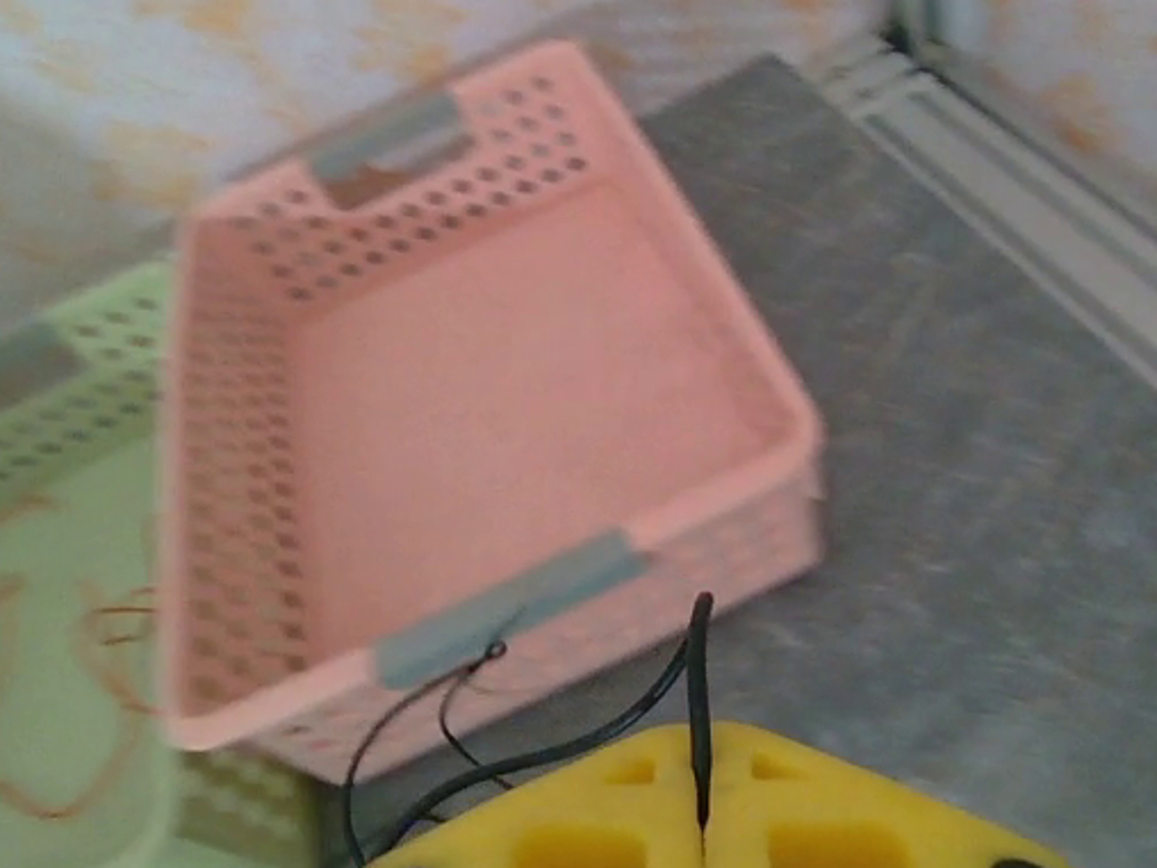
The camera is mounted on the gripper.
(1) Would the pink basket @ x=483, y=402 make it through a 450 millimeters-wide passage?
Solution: yes
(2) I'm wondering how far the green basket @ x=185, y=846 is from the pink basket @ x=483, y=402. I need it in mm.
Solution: 215
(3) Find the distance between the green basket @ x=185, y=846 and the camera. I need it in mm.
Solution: 243
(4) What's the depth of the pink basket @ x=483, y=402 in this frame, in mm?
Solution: 411
